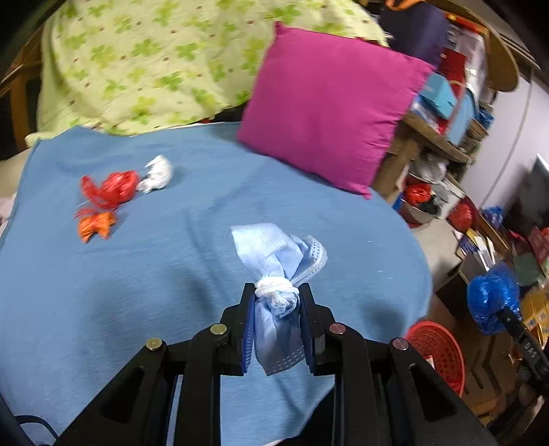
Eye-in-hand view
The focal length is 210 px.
Input: how far away is the surface at (288, 77) from the camera in this shot
Use centimeters.
Output: 35.9 centimetres
Input: Check: the surface at (197, 98) nearer than 97 centimetres to camera?
Output: yes
Input: In this photo, does the surface at (239, 165) lie less than 100 centimetres from the point the shot was taken from?
Output: yes
Input: I'd like to know which is nearer the camera: the surface at (246, 380) or the surface at (310, 206).
Output: the surface at (246, 380)
Input: Estimate the distance from the camera to the surface at (118, 303). Use centimeters.
Output: 19.5 centimetres
Input: For the log: distance between the surface at (246, 380) and the surface at (237, 131)? Use centimeters.
Output: 60.2 centimetres
